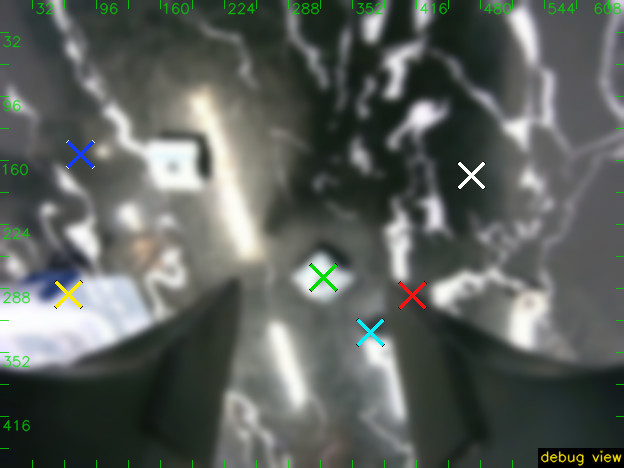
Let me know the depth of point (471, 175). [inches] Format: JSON {"value_in": 5.7}
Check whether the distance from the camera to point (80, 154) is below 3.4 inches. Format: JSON {"value": false}
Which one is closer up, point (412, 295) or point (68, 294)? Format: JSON {"value": "point (412, 295)"}
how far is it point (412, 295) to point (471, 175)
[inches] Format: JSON {"value_in": 2.2}
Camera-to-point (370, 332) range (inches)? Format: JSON {"value_in": 7.4}
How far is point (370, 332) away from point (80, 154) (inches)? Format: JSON {"value_in": 6.0}
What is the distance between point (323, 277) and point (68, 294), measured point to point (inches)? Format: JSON {"value_in": 4.7}
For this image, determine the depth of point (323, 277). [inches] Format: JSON {"value_in": 6.6}
